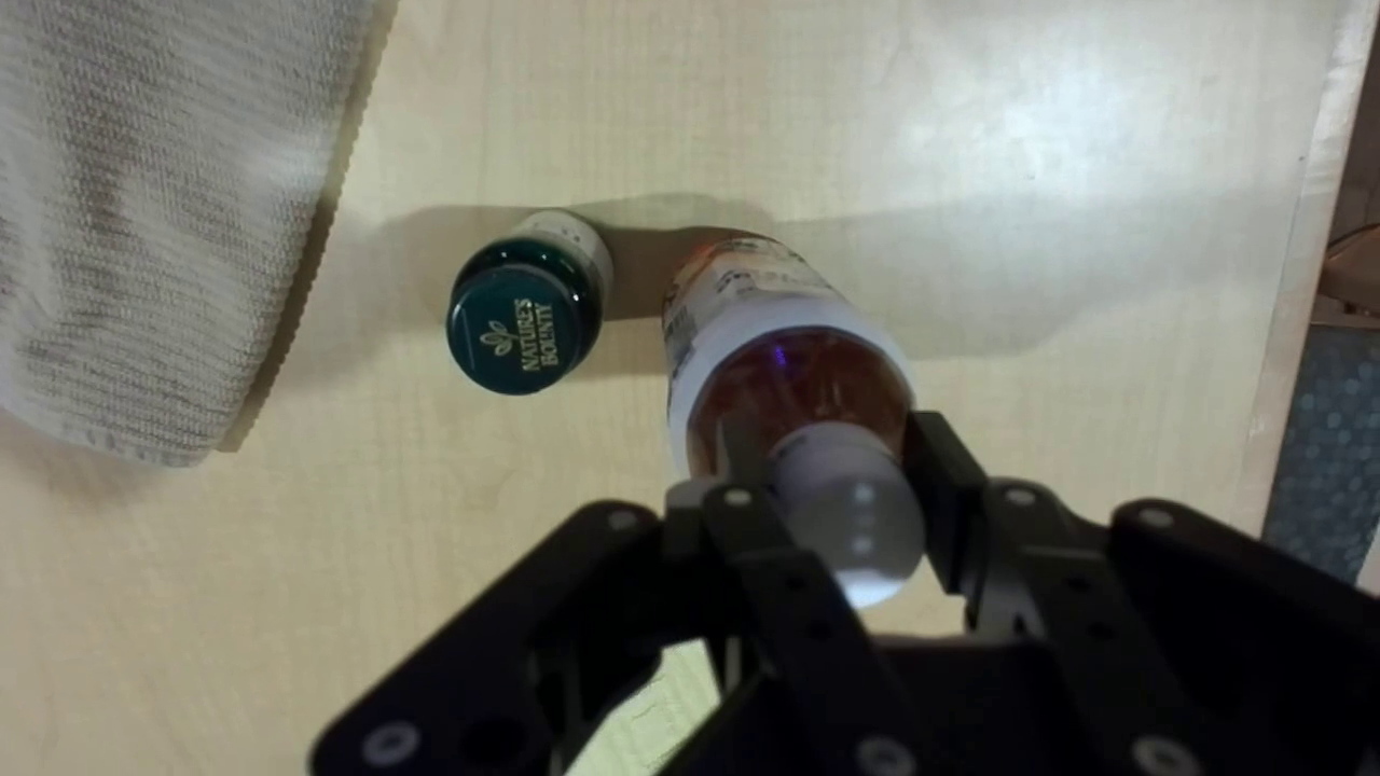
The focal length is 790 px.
If I put my fingers on the left side of the bigger bottle near x=778, y=354, from the camera's view, are they between the bigger bottle near x=778, y=354 and the cap near x=514, y=332? yes
Passing an item from the spot of the bigger bottle near x=778, y=354 to the spot of the cap near x=514, y=332, which image direction does it move: right or left? left
